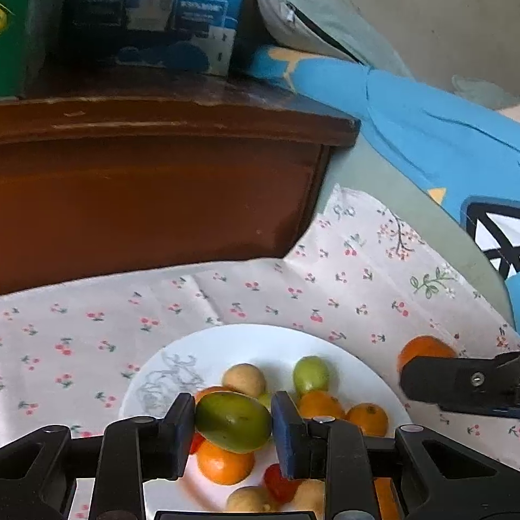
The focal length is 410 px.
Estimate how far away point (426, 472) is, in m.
0.07
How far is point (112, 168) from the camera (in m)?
0.30
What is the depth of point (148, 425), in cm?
10.5
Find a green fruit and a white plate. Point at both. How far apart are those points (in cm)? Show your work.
Green fruit: pixel (309, 374), depth ≈ 28.2 cm
White plate: pixel (195, 361), depth ≈ 29.3 cm
Difference in the image plane ≈ 8.2 cm
Depth difference = 29.3 − 28.2 = 1.1 cm
Straight-line distance = √(difference in the image plane² + depth difference²) = √(8.2² + 1.1²) = 8.3 cm
